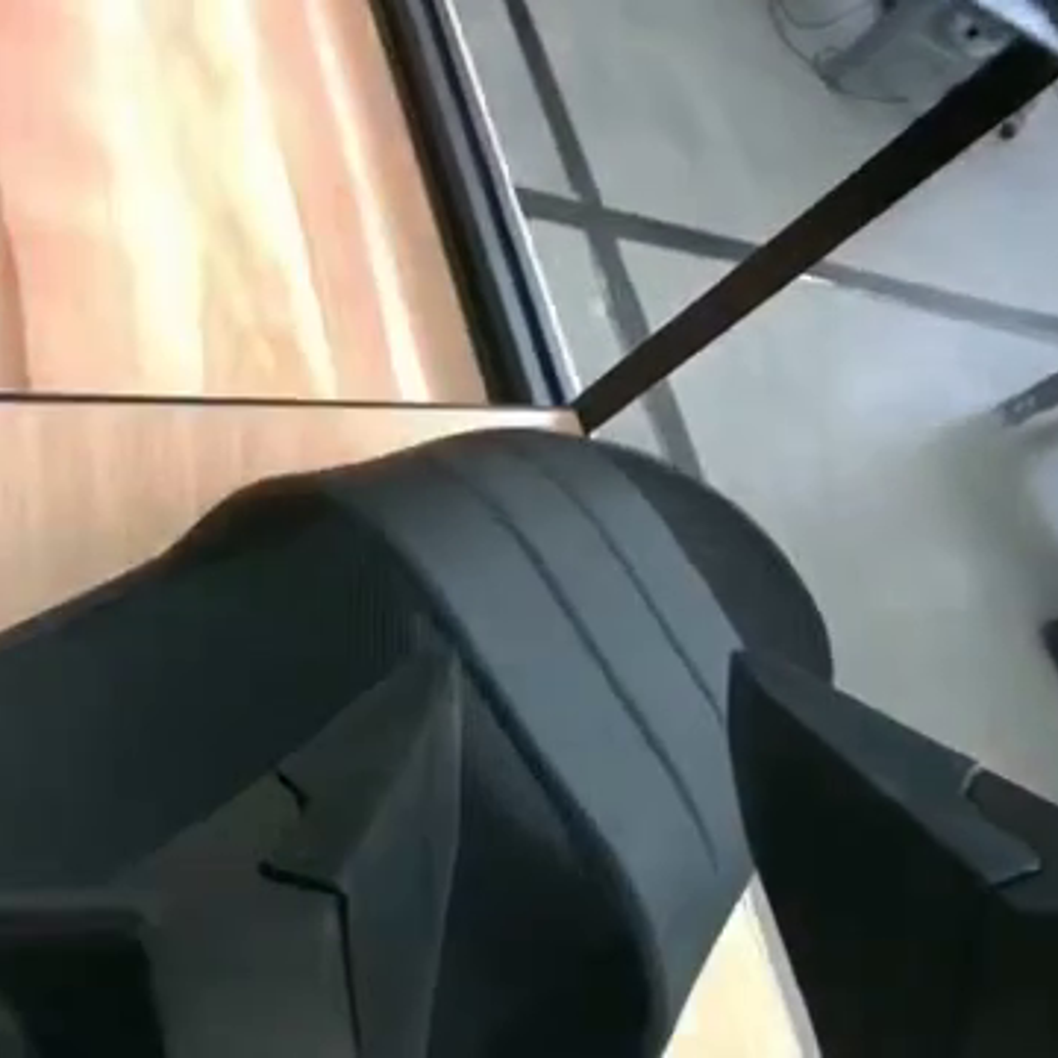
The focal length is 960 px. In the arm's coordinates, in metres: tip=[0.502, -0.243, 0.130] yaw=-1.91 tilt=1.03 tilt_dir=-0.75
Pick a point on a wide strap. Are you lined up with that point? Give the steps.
Wide strap: pixel (603, 733)
Where the gripper would land, going straight down: (234, 876)
Offset right in the picture: about 0.020 m
Offset up in the picture: about 0.006 m
Picture right, in the arm's axes = (cos(yaw), sin(yaw)) = (cos(-1.91), sin(-1.91)) = (-0.333, -0.943)
Picture up, in the arm's axes = (-sin(yaw), cos(yaw)) = (0.943, -0.333)
Move = offset right * picture right + offset up * picture up = 0.020 * (-0.333, -0.943) + 0.006 * (0.943, -0.333) = (-0.001, -0.021) m
Goal = tip + move = (0.502, -0.243) + (-0.001, -0.021) = (0.501, -0.264) m
Length of the move = sqrt((-0.001)^2 + (-0.021)^2) = 0.021 m
Lined up (within 0.02 m)? 0.021 >= 0.02, so no
